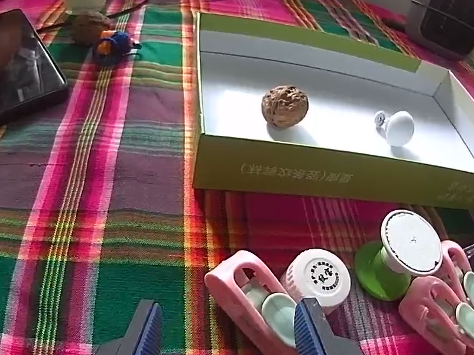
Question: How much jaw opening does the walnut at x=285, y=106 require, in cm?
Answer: 2.8cm

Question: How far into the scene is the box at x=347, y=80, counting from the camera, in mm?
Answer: 283mm

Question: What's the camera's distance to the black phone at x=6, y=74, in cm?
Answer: 20.3cm

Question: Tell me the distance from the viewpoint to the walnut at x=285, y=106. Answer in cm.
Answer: 20.6cm

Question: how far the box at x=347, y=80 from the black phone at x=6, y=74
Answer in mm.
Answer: 267mm

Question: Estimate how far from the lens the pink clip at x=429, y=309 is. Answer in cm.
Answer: 14.2cm

